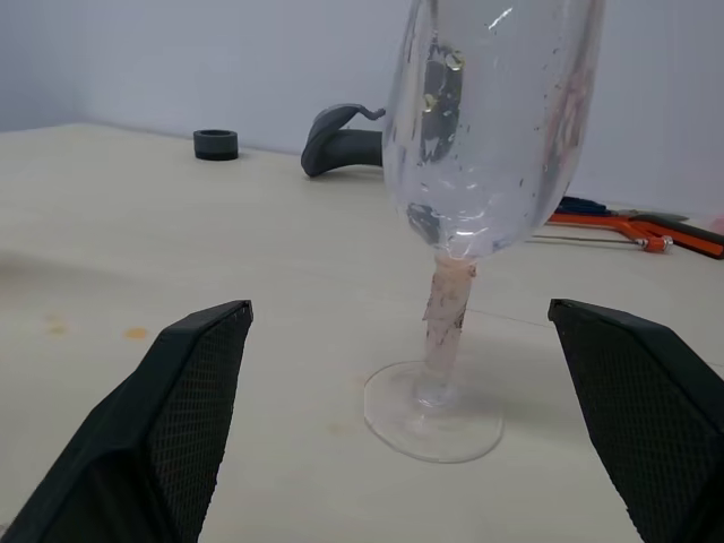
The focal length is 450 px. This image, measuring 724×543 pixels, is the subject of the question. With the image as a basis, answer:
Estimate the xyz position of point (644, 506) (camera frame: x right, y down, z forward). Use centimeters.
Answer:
(4.6, 3.7, 7.0)

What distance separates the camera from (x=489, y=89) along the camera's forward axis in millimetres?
136

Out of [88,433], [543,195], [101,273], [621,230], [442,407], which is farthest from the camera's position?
[621,230]

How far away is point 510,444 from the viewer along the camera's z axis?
20.1 centimetres

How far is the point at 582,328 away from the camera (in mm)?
90

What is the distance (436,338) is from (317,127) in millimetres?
411

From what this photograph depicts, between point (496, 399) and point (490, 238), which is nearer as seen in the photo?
point (490, 238)

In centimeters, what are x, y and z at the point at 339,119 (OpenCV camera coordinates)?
(-1.9, -18.7, 54.0)

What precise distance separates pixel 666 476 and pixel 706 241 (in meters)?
0.486

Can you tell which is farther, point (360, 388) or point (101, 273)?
point (101, 273)

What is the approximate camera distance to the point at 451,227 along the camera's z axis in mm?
160

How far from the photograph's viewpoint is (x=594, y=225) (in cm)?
48.3

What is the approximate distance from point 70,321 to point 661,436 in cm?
28.3

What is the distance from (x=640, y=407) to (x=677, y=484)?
1.2cm

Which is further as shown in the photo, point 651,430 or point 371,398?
point 371,398

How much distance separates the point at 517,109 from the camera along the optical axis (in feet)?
0.450

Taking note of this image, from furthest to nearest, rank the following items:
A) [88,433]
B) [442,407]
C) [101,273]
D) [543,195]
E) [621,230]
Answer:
1. [621,230]
2. [101,273]
3. [442,407]
4. [543,195]
5. [88,433]

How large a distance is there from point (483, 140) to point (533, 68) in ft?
0.081

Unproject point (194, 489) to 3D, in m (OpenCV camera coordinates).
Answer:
(-0.025, 0.034, 0.069)

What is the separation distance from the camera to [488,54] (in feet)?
0.432

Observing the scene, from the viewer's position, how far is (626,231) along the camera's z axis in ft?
1.522

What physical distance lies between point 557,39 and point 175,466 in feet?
0.473

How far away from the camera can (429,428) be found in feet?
0.670
